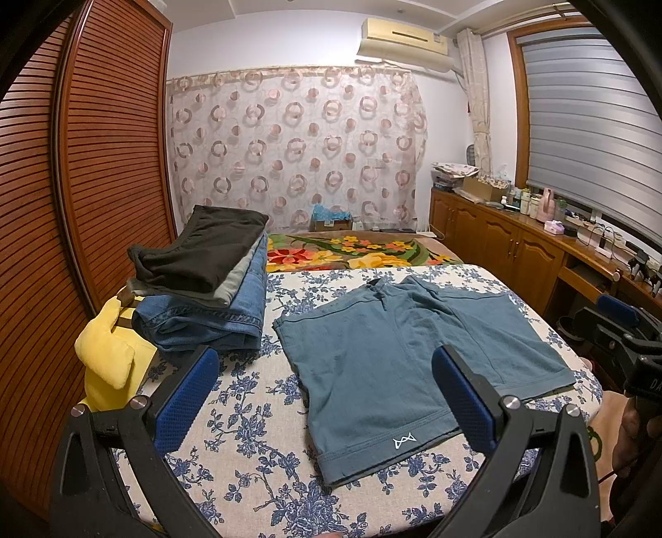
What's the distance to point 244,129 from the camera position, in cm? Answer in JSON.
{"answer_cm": 169.8}
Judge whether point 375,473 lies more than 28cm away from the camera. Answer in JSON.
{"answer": false}
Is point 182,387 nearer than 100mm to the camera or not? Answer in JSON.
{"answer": true}
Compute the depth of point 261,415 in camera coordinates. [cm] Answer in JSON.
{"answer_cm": 22.7}
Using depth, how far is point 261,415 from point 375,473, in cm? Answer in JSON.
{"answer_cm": 12.5}
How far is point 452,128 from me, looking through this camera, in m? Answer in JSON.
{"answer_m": 1.847}
